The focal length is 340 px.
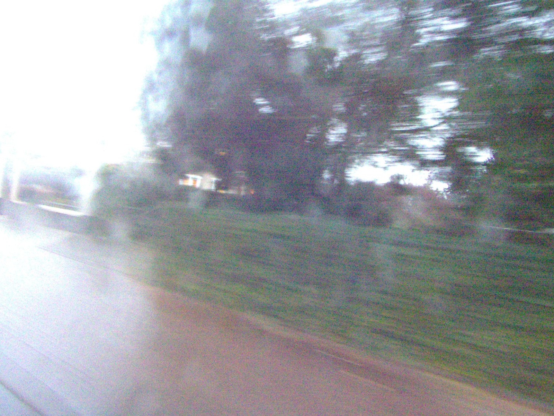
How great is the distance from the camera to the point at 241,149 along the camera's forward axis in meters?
10.8

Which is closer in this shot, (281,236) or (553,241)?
(281,236)

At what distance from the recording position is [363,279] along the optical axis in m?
3.72

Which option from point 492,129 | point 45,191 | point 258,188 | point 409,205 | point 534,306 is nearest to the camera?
point 492,129

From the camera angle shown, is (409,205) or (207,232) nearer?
(207,232)

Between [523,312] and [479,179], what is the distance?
1211 millimetres

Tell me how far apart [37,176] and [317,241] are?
40.4 feet

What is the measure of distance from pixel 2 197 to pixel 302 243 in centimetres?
1520

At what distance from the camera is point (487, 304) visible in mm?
3149

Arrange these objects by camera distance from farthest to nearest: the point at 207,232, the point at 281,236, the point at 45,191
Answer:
the point at 45,191 → the point at 207,232 → the point at 281,236

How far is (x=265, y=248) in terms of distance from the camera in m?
4.28

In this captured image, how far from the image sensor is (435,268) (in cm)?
336

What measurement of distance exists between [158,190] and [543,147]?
11.4 metres

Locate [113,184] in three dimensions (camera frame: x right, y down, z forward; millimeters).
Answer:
(-5064, -685, 10571)

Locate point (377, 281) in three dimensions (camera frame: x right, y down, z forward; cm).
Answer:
(106, 75, 363)

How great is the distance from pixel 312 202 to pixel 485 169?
2.44 metres

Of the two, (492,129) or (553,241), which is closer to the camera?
(492,129)

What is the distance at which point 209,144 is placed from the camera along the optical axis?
31.1ft

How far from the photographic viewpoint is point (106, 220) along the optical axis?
10284mm

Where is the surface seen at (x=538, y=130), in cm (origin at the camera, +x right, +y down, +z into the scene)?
(186, -53, 246)

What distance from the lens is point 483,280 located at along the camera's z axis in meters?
3.12

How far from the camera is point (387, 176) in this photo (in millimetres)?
6417

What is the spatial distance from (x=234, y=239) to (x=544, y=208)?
26.4 ft
